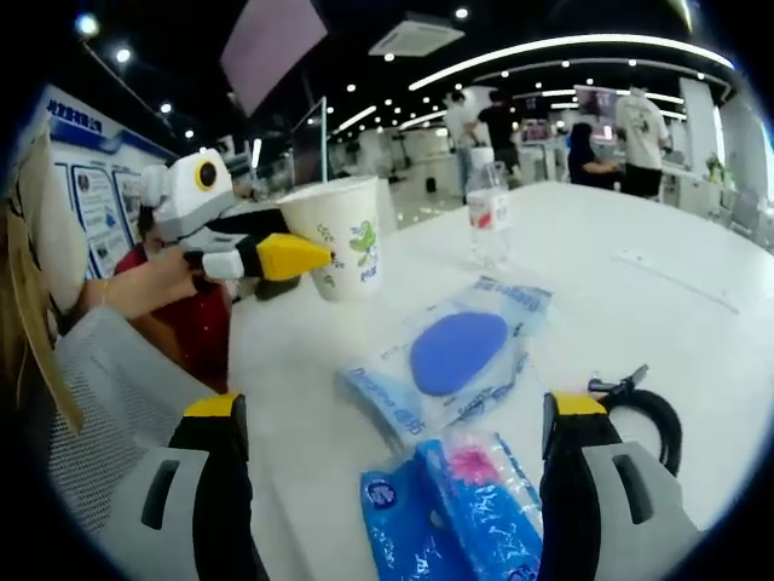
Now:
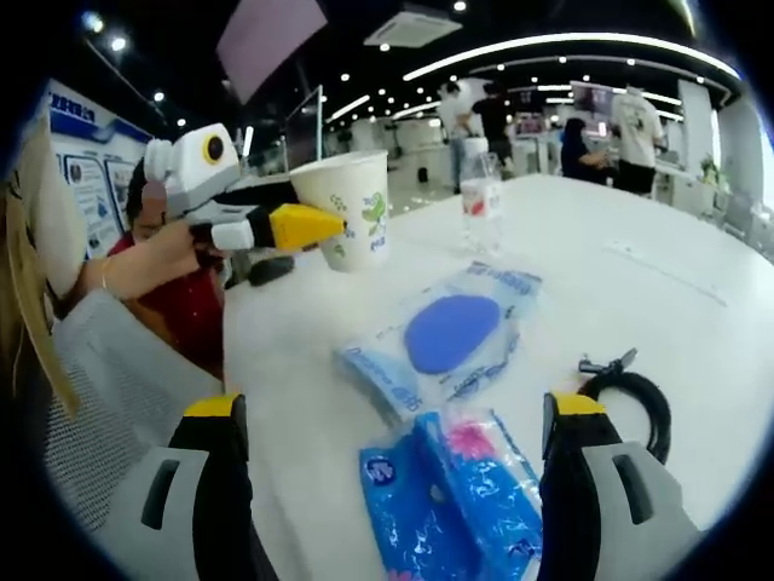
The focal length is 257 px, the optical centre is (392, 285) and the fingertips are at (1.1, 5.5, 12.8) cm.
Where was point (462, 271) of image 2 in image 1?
[470, 287]
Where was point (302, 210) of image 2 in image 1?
[290, 240]
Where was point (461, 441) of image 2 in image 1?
[463, 465]
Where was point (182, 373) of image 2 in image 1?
[185, 389]
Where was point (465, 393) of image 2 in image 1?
[470, 416]
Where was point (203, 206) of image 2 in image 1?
[196, 233]
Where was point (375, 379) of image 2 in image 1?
[377, 402]
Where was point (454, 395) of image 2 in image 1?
[458, 418]
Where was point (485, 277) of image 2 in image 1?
[493, 293]
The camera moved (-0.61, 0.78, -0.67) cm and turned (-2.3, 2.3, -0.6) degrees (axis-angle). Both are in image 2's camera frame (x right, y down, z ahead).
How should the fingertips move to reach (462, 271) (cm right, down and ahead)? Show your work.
In image 1: (470, 287)
Lens distortion: small
Corrected for the turn = (470, 287) rotated by (2.3, -2.3, 0.6) degrees = (459, 277)
Parallax in y = 277 - 271 = 6 px, too small to triangulate
Depth by eye: about 31.7 cm
Right of the camera: about 8.9 cm
Down from the camera: about -1.7 cm
From the fingertips = (right, down, depth) - fingertips = (8.9, -1.7, 31.7) - (1.1, 5.5, 12.8) = (7.8, -7.2, 18.9) cm
Between the fingers? no
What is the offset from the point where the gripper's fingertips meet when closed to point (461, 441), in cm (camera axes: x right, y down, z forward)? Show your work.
In image 1: (463, 465)
Lens distortion: too large to triangulate
Depth by eye: about 14.6 cm
Right of the camera: about 4.7 cm
Down from the camera: about 10.5 cm
From the fingertips = (right, down, depth) - fingertips = (4.7, 10.5, 14.6) - (1.1, 5.5, 12.8) = (3.6, 5.0, 1.8) cm
Between the fingers? no
